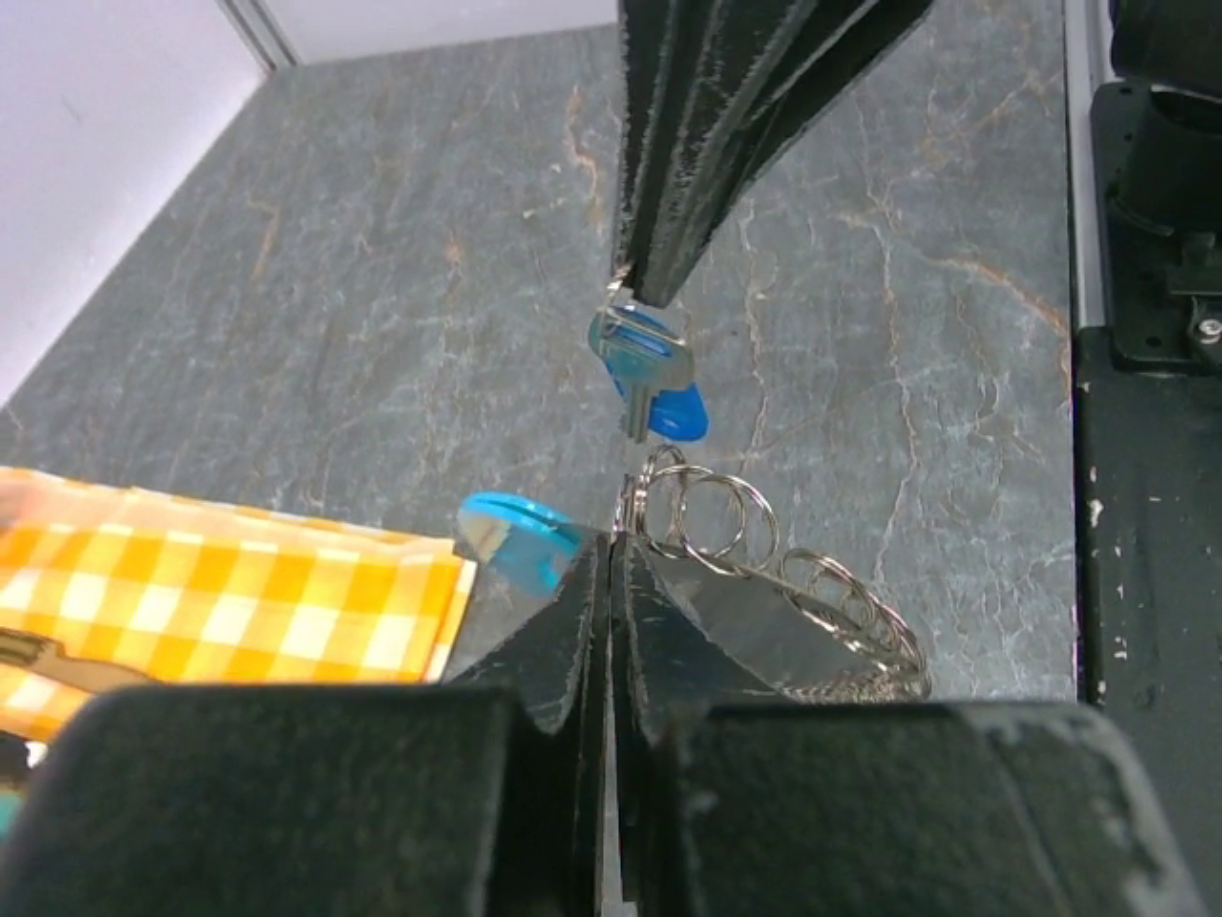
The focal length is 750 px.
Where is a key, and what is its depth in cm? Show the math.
Position in the image: (646, 358)
Opposite edges: (616, 379), (688, 349)
Apparent span = √((688 − 616)² + (379 − 349)²) = 78 px
True span ≈ 1.7 cm
Depth = focal length × true span / apparent span = 750 × 1.7 / 78 = 16.3 cm
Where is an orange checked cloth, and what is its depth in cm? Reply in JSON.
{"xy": [128, 587], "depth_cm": 41.1}
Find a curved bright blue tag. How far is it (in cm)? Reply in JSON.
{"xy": [520, 535], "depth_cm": 17.1}
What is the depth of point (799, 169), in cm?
45.8
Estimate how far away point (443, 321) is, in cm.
46.8
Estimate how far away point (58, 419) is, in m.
0.523
